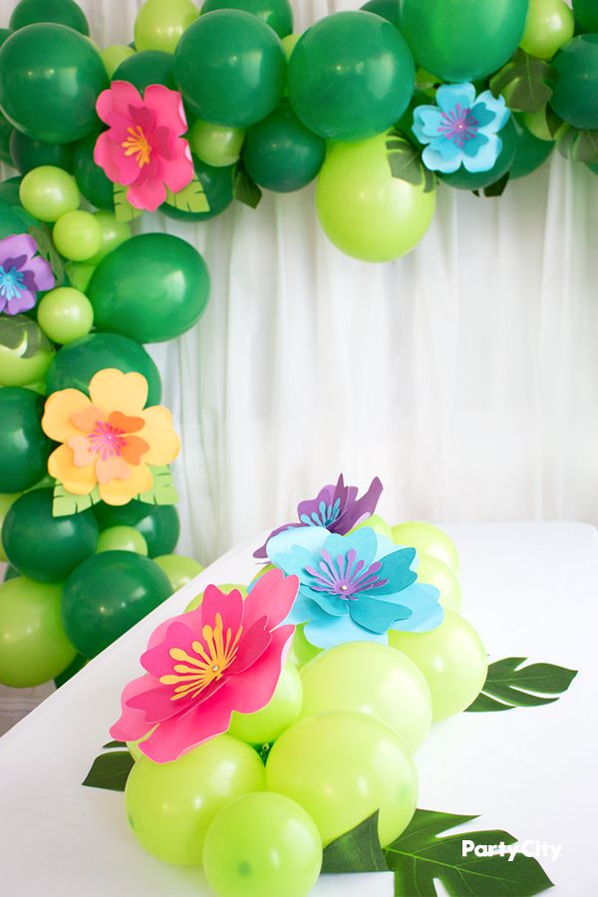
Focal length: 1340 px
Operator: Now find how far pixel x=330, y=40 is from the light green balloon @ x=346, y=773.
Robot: About 1.2 m.
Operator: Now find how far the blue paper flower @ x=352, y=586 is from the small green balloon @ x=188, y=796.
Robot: About 0.4 m.
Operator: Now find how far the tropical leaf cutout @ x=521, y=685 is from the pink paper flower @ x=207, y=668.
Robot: About 0.4 m.
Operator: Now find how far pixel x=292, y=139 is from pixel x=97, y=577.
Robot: About 0.8 m.
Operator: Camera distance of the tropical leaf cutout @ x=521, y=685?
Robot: I'd estimate 1.5 m.
